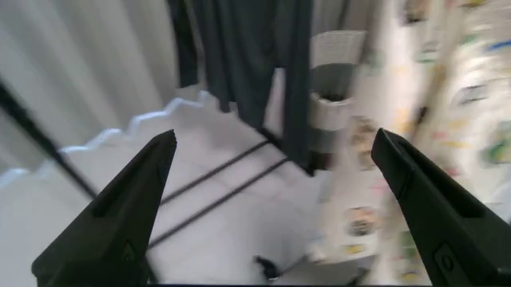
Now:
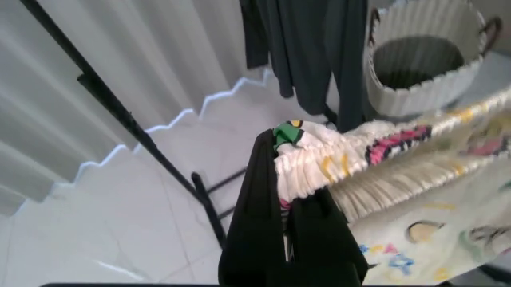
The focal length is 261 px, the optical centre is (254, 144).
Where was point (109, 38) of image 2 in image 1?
[13, 36]
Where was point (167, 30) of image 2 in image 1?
[92, 37]
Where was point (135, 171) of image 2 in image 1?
[38, 200]
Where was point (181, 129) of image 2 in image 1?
[104, 151]
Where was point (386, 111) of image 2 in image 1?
[320, 124]
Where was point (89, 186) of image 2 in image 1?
out of view
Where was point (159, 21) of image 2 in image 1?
[82, 25]
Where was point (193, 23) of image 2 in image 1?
[124, 34]
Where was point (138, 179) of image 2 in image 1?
[41, 211]
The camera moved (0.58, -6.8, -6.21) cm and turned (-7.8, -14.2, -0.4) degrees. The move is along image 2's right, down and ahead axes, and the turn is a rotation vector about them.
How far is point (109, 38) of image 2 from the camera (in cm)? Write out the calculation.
Match in image 1: (13, 36)
Lens distortion: small
Corrected for the turn = (13, 36) rotated by (7.8, 14.2, 0.4) degrees = (103, 13)
Shift in y = 13 - 38 = -25 px
Pixels from centre = 13 - 144 = -131 px
Depth = (focal length * move down - pixels from centre * move ahead) / shift = (261 * (-6.8) - (-131) * (-6.21)) / (-25) = (-1774.8 - 813.51) / (-25) = -2588.31 / (-25) = 103.5 cm
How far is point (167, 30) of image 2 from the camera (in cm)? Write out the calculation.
Match in image 1: (92, 37)
Lens distortion: small
Corrected for the turn = (92, 37) rotated by (7.8, 14.2, 0.4) degrees = (165, 7)
Shift in y = 7 - 30 = -23 px
Pixels from centre = 7 - 144 = -137 px
Depth = (focal length * move down - pixels from centre * move ahead) / shift = (261 * (-6.8) - (-137) * (-6.21)) / (-23) = (-1774.8 - 850.77) / (-23) = -2625.57 / (-23) = 114.2 cm
